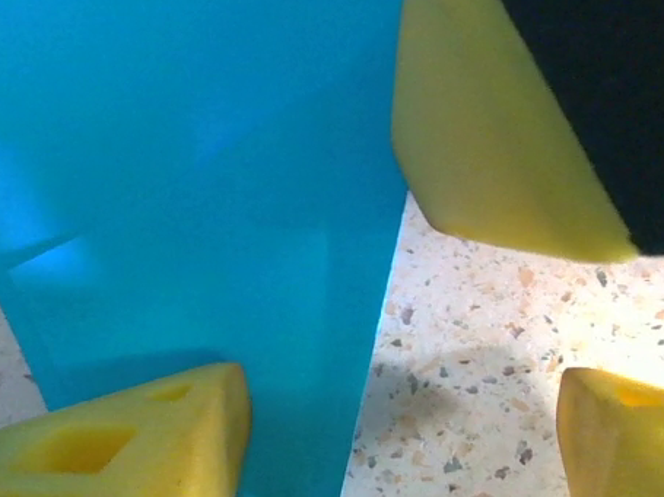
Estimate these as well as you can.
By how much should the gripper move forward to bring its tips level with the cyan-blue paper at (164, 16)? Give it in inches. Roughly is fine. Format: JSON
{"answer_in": 2}
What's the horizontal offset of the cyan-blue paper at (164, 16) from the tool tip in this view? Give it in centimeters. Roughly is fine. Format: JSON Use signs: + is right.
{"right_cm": -5}
